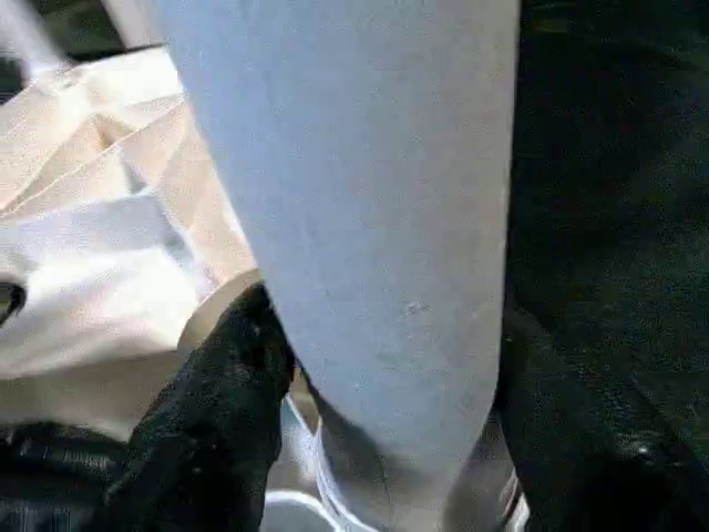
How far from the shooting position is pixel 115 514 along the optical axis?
53mm

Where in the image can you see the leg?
(366,222)
